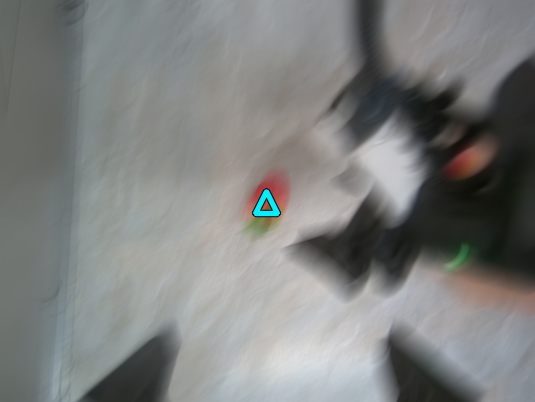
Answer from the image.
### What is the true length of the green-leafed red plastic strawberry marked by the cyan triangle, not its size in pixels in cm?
My estimate is 8.0 centimeters.

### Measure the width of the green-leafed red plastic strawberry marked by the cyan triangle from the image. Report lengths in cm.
About 4.8 centimeters across.

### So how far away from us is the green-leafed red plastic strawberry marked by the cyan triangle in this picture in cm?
Roughly 31.5 centimeters from the viewpoint.

